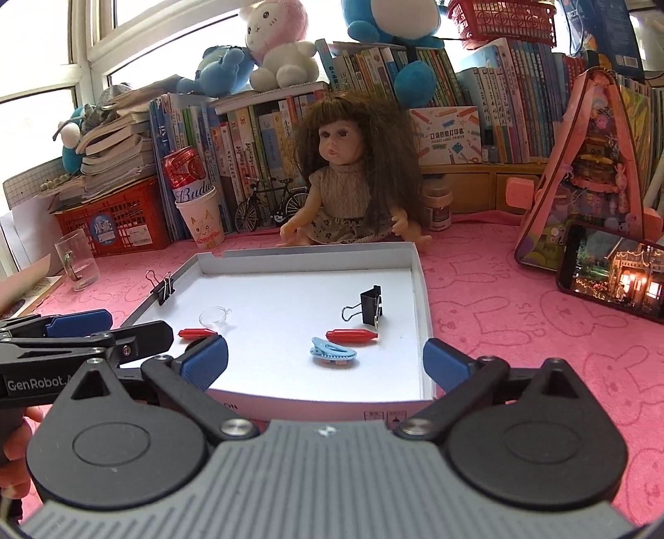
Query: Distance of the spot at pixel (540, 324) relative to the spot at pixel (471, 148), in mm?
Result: approximately 323 mm
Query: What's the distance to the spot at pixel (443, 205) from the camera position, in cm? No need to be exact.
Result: approximately 43 cm
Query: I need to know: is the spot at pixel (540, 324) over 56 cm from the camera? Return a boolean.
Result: false
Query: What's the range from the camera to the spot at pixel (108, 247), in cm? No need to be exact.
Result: approximately 60 cm
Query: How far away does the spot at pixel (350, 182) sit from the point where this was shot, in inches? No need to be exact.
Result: approximately 17 in
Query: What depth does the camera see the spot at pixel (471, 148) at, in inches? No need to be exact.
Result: approximately 18 in
